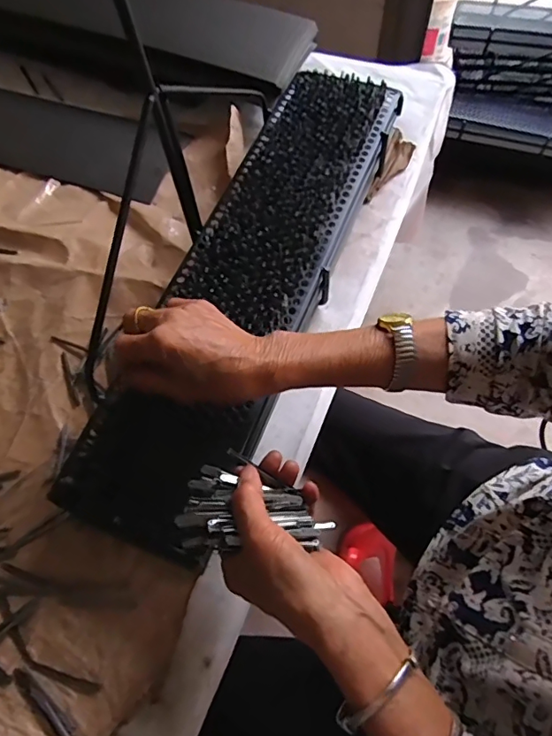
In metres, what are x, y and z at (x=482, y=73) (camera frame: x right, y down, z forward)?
(0.576, -0.820, 1.375)

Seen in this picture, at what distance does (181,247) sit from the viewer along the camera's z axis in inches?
24.01

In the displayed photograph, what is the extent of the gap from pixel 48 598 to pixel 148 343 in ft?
0.847

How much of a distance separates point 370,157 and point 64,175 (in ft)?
1.381

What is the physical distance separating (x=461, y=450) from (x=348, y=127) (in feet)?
1.298

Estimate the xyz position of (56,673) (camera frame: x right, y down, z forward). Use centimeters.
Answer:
(-18.4, 25.6, 41.3)

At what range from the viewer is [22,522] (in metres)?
0.471

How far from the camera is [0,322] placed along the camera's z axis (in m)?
0.577

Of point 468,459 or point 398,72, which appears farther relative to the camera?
point 398,72

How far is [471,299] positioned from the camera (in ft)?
4.299

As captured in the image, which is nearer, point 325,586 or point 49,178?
point 325,586

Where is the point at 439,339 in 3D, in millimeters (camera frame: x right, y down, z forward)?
(127, -22, 382)

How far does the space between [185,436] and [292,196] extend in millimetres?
282

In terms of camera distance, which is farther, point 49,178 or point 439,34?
point 439,34

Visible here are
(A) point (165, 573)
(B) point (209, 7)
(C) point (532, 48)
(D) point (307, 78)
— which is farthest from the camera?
(C) point (532, 48)

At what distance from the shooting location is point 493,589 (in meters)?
0.367

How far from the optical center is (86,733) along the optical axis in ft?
1.287

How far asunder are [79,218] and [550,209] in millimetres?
1405

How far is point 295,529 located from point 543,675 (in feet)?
0.557

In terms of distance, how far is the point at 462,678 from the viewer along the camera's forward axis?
1.176 feet

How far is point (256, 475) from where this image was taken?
1.195 ft

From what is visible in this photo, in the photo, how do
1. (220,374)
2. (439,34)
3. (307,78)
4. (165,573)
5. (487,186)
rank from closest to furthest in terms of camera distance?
(220,374) → (165,573) → (307,78) → (487,186) → (439,34)

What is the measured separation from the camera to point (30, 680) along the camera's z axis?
410 mm
